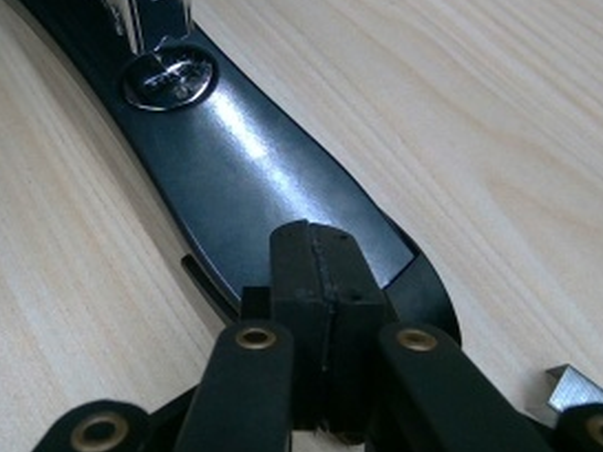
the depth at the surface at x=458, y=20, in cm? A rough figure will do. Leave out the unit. 18
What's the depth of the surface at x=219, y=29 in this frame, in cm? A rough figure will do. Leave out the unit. 17
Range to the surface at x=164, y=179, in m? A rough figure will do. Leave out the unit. 0.12
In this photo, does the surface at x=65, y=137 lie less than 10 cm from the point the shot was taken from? nope
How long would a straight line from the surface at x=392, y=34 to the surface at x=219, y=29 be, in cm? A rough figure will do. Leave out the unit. 6
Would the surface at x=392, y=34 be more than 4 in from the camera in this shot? yep
